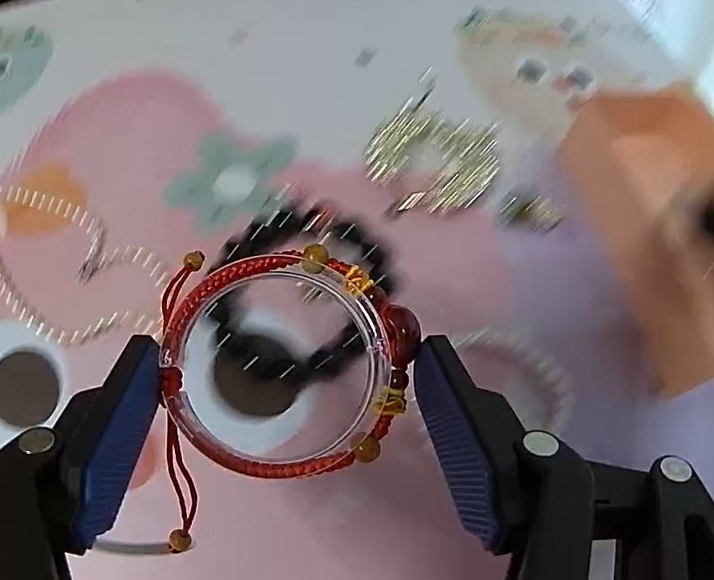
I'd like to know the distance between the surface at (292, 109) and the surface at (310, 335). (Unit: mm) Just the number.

142

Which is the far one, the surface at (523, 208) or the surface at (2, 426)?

surface at (523, 208)

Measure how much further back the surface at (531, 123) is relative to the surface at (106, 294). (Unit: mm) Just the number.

86

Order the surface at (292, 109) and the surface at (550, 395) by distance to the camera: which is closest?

surface at (550, 395)

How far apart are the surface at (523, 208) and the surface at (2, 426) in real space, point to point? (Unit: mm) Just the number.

292

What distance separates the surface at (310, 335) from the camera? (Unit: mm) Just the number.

222

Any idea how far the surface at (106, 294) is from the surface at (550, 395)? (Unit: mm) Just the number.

219

